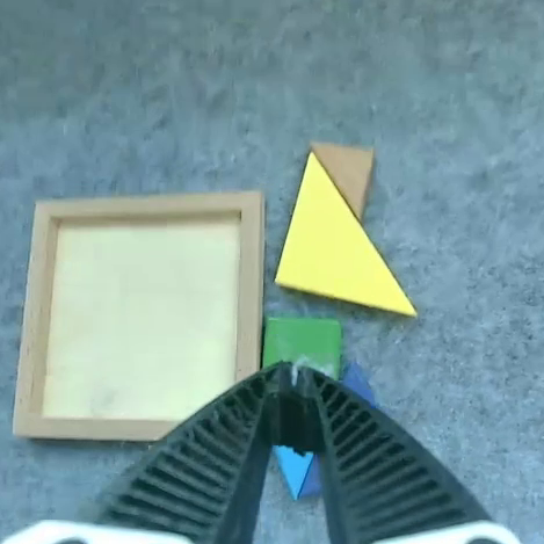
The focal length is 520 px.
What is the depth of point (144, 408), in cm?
24.9
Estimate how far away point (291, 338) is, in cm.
23.9
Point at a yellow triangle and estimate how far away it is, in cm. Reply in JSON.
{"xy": [329, 260], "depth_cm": 24.2}
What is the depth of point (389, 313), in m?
0.24
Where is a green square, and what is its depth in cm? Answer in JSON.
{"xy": [304, 341], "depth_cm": 23.8}
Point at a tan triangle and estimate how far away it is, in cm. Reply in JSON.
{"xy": [347, 165], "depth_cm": 25.1}
